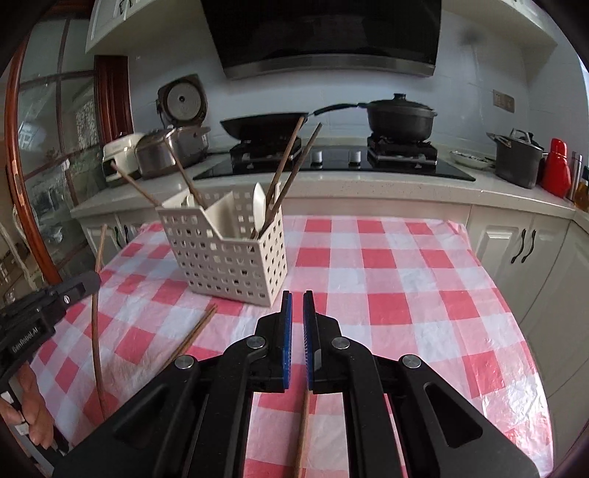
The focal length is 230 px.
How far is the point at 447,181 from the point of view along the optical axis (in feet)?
1.475

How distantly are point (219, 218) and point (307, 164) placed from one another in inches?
15.35

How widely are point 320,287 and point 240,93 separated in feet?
3.293

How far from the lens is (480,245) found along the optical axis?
19.82 inches

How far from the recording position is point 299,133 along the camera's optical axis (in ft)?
3.183

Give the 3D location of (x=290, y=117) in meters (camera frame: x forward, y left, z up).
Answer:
(0.619, 0.017, 0.384)

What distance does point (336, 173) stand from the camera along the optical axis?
50.9 centimetres

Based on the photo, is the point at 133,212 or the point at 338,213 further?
the point at 133,212

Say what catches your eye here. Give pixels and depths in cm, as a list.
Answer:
- basket (228,257): 26.7 cm
- white spoon (258,200): 25.6 cm
- round table (405,279): 31.9 cm
- chopstick (304,423): 16.2 cm

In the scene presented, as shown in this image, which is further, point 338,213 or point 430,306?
point 338,213

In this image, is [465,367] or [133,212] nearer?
[465,367]

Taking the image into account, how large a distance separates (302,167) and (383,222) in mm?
247

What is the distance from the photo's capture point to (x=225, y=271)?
0.277 m

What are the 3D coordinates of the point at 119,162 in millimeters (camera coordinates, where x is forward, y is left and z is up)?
(754, 799, 366)

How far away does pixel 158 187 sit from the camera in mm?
611

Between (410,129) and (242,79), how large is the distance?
0.792 m

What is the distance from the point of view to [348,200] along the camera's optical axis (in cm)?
49.4

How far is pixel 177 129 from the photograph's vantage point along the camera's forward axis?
0.719 m
